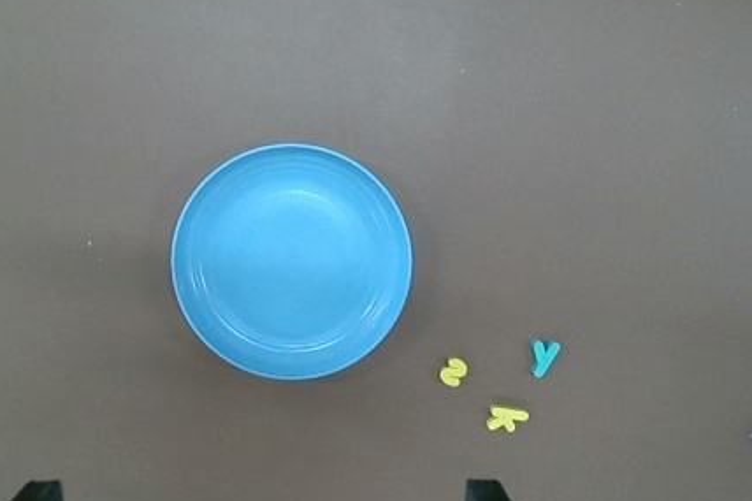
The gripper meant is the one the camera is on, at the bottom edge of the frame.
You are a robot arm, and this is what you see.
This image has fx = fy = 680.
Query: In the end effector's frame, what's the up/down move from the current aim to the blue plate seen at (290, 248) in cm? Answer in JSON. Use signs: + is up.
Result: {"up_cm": 1.7}
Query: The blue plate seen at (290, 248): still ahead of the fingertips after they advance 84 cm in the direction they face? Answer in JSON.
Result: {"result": false}
